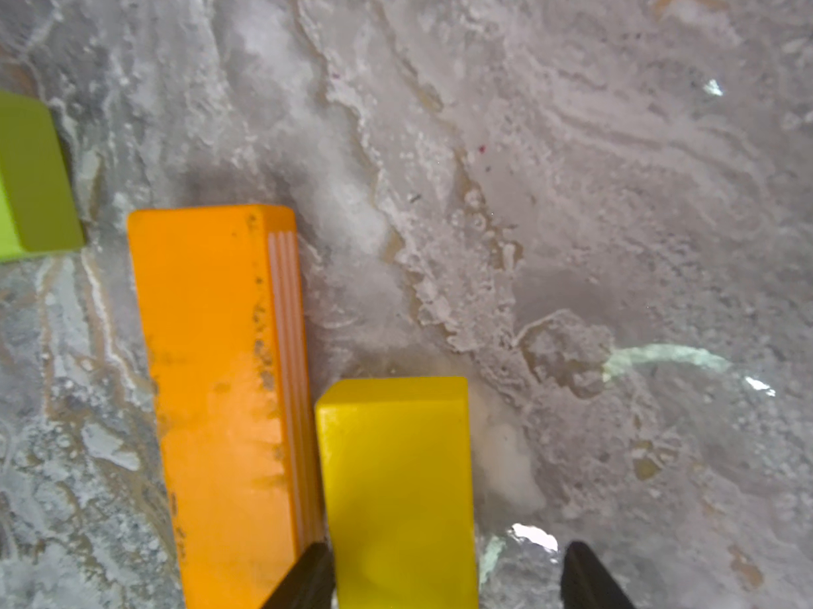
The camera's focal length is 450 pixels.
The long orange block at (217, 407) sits 6 cm from the gripper's fingertips.
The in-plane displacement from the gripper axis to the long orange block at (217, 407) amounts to 5 cm left and 3 cm up.
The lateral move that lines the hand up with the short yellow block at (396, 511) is 1 cm left.
